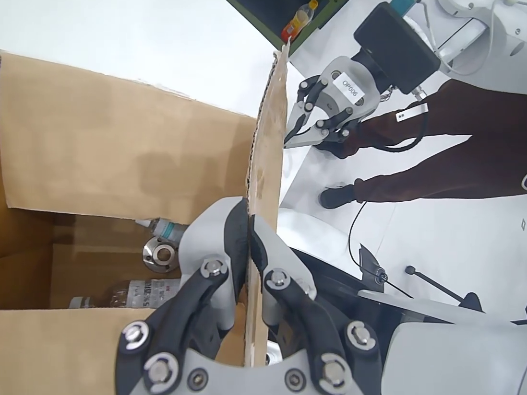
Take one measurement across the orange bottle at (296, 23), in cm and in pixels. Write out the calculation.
True size ≈ 19.2 cm
Opposite edges: (283, 40), (316, 0)
Size in the image = √((316 − 283)² + (40 − 0)²) = 52 px
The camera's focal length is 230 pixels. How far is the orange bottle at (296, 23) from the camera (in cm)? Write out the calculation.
Distance = focal length × true size / size in the image = 230 × 19.2 / 52 = 84.9 cm
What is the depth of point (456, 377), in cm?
27.3
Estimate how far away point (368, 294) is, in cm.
66.4
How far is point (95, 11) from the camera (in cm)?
29.9
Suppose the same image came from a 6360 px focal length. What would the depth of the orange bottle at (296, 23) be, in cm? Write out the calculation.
Distance = focal length × true size / size in the image = 6360 × 19.2 / 52 = 2348.3 cm
